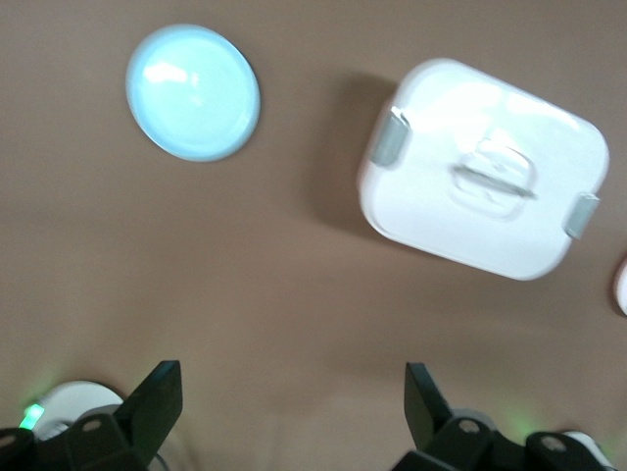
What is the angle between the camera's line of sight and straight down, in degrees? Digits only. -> 17
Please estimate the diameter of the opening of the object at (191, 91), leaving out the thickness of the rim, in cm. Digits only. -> 17.6
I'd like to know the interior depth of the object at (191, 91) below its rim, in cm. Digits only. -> 1.3
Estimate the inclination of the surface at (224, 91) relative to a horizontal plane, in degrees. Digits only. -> 2
